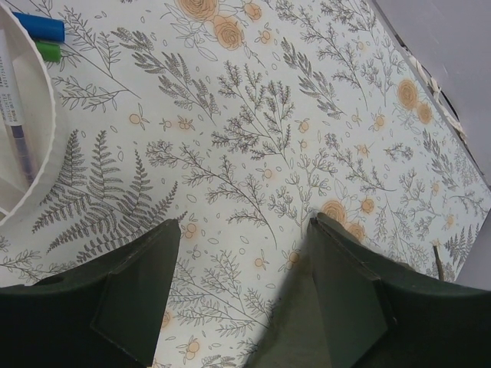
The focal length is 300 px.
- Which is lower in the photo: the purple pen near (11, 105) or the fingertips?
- the fingertips
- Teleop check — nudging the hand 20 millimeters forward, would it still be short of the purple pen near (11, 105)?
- yes
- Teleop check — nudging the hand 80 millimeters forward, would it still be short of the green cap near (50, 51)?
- yes
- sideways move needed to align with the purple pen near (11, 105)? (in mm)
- 121 millimeters to the left
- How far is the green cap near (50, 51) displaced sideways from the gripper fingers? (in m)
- 0.145 meters to the left
